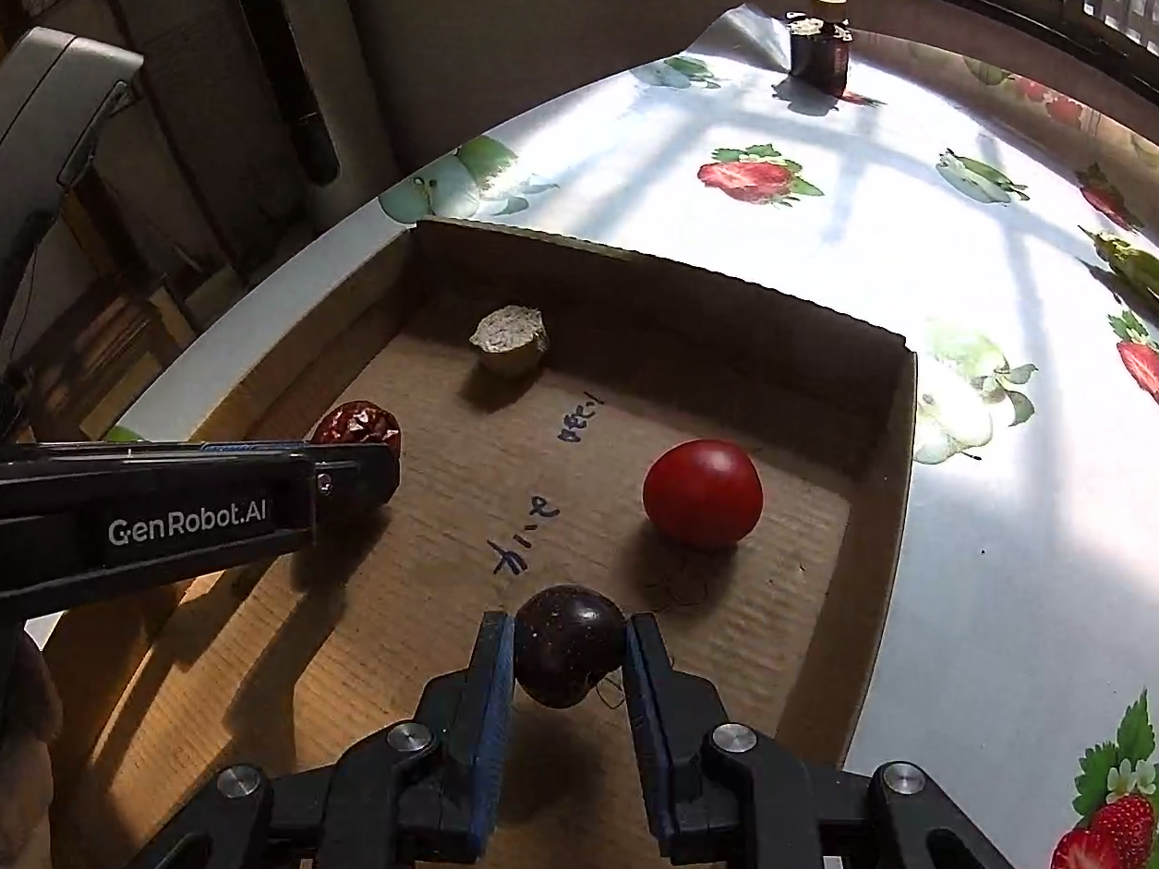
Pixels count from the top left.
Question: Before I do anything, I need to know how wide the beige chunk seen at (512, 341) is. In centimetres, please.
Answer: 2.4

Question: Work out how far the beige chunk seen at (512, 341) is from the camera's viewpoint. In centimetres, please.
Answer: 19.0

